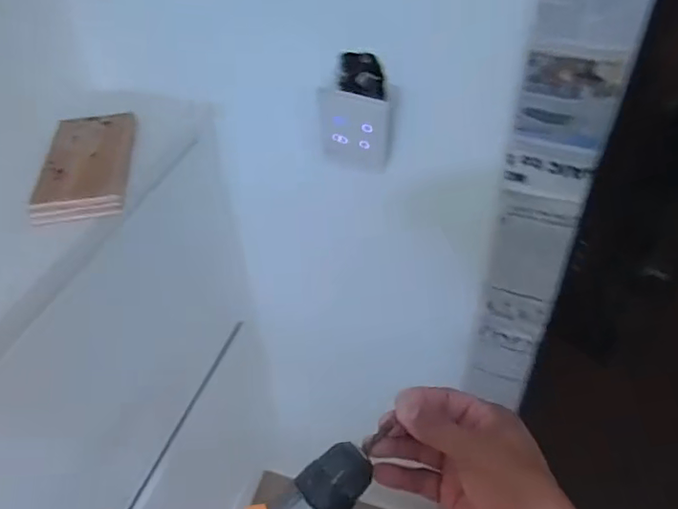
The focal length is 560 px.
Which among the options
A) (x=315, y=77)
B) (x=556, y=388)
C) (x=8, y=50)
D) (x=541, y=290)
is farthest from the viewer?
(x=556, y=388)

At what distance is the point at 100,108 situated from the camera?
75.8 centimetres

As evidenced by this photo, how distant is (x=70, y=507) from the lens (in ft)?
2.277

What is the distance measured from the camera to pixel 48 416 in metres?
0.650

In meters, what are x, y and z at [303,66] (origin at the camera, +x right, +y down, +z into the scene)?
(-0.054, -0.284, 0.853)

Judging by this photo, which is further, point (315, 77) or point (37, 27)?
point (315, 77)

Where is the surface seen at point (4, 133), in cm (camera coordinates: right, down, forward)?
(-39.9, -14.4, 67.0)

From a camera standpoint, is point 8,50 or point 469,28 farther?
point 469,28

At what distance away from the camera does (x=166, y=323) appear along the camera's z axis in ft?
2.684

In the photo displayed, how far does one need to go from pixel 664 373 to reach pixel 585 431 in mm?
364

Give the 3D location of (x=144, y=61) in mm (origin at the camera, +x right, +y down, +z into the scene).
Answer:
(-272, -270, 787)

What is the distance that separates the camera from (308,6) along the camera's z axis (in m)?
0.823

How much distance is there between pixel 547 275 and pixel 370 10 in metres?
0.457

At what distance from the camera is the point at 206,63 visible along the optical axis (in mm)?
823

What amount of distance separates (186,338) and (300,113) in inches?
15.12

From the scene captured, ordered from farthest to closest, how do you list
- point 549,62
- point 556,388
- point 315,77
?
point 556,388 → point 315,77 → point 549,62

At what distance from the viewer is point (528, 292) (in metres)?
0.774

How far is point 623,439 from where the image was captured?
6.143ft

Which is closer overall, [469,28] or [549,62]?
[549,62]

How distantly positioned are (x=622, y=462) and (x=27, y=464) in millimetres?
1847

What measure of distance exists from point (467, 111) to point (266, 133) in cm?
30.2

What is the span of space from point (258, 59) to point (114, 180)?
0.320 m

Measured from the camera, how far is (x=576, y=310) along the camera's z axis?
6.308ft
